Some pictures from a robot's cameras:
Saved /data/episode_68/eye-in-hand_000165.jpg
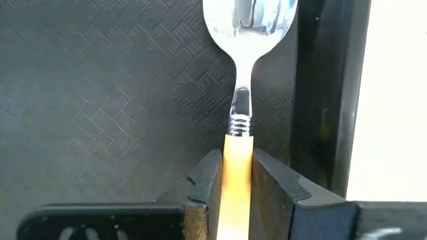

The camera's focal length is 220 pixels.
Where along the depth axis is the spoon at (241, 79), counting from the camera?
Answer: The spoon at (241, 79) sits about 10.4 cm away.
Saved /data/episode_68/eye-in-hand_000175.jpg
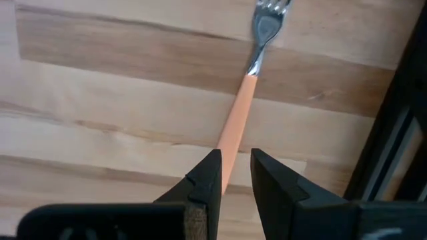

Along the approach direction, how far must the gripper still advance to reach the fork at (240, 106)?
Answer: I'd say 8.7 cm.
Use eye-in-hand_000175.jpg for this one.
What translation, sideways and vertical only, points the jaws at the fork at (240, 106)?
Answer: Move 1.0 cm to the right and 0.0 cm up to align with the fork at (240, 106).
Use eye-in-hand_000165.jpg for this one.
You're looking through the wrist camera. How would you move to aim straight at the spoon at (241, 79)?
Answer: Move 0.1 cm to the right and 3.7 cm up to align with the spoon at (241, 79).
